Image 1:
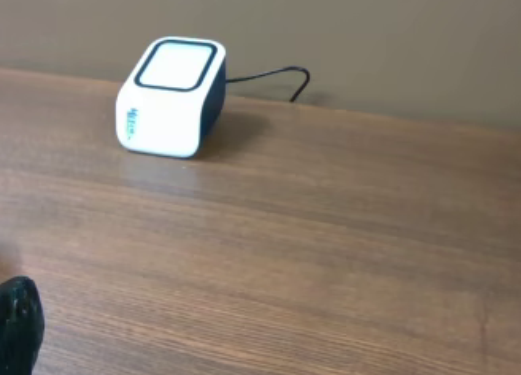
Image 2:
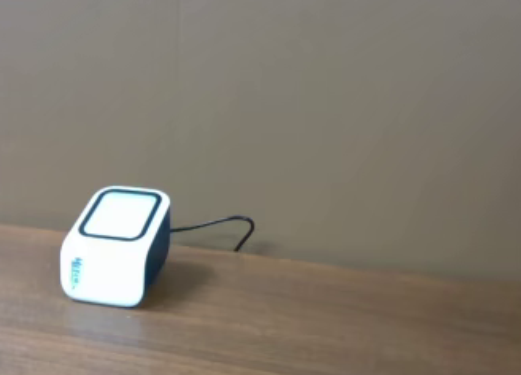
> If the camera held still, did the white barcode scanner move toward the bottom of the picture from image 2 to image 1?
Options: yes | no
no
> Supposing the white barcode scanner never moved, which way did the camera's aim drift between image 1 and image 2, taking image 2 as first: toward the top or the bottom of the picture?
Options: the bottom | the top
the bottom
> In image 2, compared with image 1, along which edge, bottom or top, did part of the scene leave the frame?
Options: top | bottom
bottom
